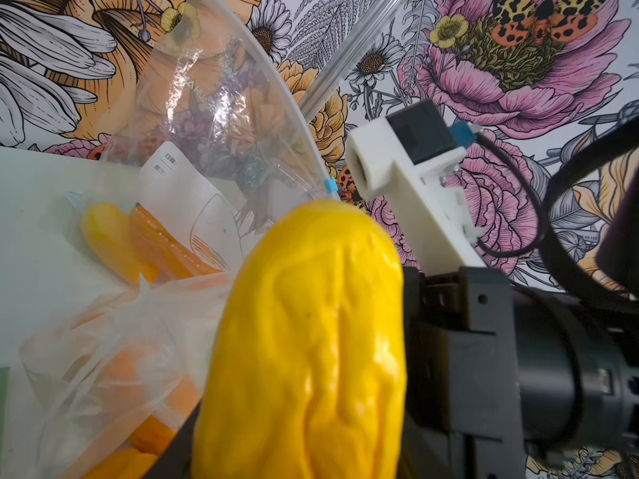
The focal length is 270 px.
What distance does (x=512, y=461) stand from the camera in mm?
82

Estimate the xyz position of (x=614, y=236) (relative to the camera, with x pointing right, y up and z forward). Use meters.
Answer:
(0.114, 0.001, 0.114)

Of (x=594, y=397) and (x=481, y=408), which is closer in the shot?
(x=481, y=408)

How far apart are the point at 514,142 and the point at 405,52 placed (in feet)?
0.909

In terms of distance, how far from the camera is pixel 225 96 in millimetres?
279

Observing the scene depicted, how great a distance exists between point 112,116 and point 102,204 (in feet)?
0.531

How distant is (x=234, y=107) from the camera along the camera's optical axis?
0.925 ft

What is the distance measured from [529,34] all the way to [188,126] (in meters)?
0.593

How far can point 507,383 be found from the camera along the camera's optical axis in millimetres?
87

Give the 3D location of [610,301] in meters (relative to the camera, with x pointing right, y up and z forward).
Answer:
(0.113, -0.022, 0.115)

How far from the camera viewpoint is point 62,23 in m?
0.283

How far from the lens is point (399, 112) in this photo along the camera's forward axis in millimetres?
140

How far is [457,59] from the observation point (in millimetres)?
541

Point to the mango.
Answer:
[310,340]

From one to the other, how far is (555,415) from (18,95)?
55.8 centimetres

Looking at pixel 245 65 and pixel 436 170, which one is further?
pixel 245 65

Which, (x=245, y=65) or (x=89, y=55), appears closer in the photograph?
(x=245, y=65)

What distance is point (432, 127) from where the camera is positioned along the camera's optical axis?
0.136m
